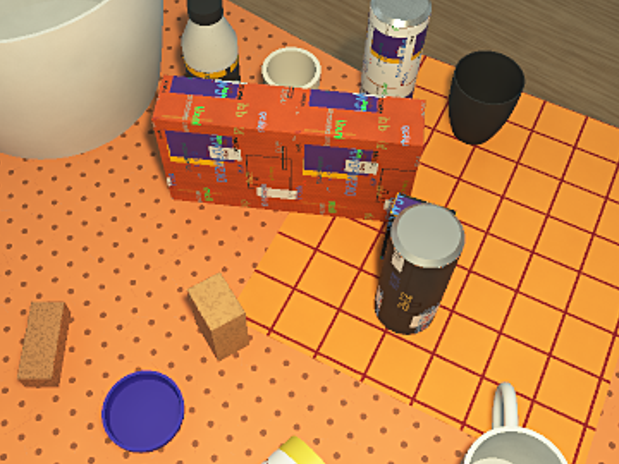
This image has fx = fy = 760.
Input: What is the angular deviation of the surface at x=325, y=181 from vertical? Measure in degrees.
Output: 0
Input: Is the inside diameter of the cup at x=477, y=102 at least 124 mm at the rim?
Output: no
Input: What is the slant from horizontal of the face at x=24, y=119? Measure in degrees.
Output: 82
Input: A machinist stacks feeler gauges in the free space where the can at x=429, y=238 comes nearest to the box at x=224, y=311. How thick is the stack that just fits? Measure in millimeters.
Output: 110
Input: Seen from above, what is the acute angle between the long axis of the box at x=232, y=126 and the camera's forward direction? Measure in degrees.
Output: 86
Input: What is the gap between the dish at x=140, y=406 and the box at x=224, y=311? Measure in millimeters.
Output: 39
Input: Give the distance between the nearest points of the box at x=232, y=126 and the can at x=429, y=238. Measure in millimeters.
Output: 57
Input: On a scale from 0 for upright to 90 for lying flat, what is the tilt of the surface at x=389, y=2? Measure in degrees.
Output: 90
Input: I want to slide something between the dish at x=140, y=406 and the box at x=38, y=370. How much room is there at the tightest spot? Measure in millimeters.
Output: 44
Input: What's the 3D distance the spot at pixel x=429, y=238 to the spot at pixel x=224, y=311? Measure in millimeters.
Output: 164
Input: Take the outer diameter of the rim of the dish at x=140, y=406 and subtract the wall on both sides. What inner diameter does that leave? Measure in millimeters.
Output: 59
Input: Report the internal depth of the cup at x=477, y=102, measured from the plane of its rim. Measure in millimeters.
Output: 69
